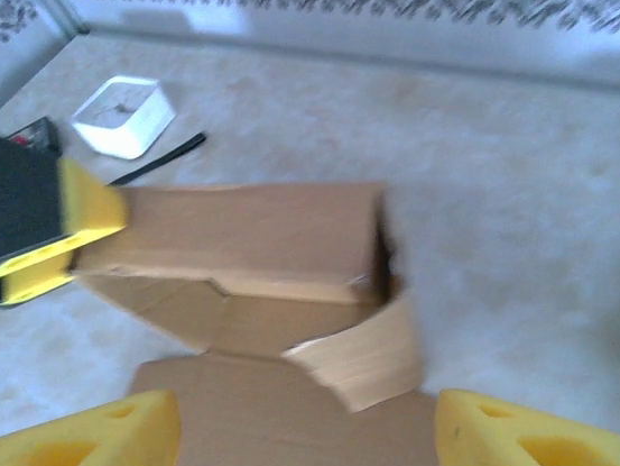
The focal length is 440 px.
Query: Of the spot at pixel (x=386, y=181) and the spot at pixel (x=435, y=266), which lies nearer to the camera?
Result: The spot at pixel (x=435, y=266)
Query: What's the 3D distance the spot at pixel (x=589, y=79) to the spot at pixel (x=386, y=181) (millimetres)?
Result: 215 mm
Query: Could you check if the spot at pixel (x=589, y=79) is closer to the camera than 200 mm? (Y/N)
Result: N
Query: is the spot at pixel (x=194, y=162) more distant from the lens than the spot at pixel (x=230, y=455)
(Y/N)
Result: Y
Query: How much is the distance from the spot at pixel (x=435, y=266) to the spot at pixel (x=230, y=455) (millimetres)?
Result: 197 mm
